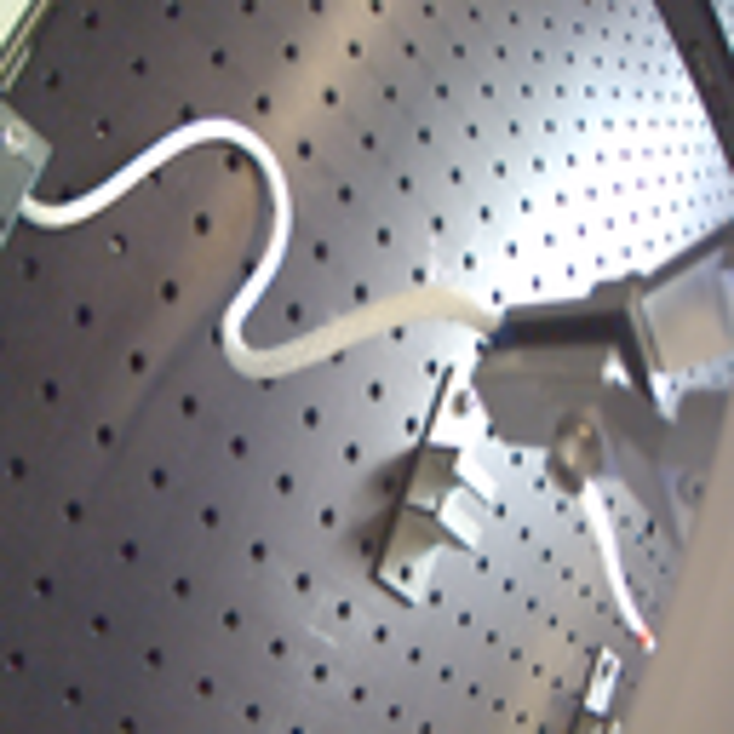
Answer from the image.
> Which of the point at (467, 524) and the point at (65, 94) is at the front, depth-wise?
the point at (65, 94)
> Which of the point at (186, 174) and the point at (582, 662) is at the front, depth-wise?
the point at (186, 174)
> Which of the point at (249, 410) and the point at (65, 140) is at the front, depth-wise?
the point at (65, 140)
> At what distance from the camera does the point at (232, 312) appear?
23.0cm
